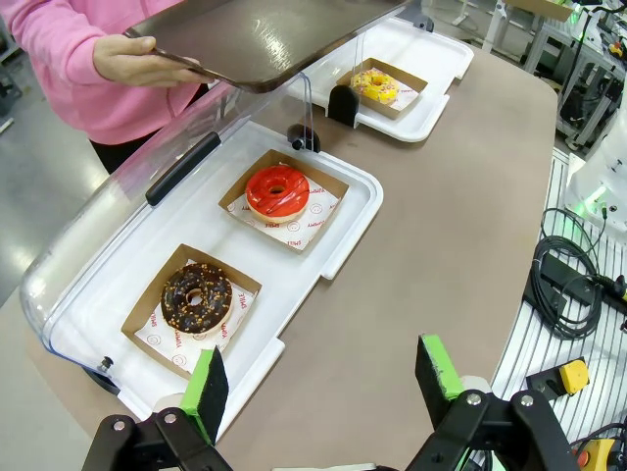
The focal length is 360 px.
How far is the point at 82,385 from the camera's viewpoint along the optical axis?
0.38 meters

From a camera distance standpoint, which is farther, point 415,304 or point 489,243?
point 489,243

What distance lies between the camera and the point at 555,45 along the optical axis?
6.579 ft

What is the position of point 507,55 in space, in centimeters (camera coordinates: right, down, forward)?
(163.9, -155.5, 237.5)

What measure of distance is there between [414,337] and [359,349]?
0.247 ft

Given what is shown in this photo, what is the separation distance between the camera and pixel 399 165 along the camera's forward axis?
0.57 meters

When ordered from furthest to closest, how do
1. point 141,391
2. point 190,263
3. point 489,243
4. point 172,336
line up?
point 489,243
point 190,263
point 172,336
point 141,391

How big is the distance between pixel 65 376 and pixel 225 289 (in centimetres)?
27.3

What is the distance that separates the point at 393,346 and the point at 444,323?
7.9cm

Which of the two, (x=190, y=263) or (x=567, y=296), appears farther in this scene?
(x=567, y=296)

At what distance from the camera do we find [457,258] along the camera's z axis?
0.49 m

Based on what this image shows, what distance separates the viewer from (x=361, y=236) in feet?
1.65

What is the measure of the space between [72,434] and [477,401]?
1.43 m

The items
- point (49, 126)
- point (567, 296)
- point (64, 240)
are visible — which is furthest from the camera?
point (49, 126)

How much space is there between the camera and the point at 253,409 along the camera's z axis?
380 mm

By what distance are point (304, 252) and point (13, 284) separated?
178.2 centimetres

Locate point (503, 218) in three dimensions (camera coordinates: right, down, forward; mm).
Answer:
(315, -37, 529)

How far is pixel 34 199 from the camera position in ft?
5.32

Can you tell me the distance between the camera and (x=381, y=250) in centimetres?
49.3

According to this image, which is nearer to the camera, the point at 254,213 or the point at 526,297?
the point at 254,213

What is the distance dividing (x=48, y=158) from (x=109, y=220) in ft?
7.21

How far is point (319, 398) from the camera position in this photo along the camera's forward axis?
390 mm

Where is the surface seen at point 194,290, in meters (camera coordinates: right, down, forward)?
(-0.146, 0.062, 0.417)
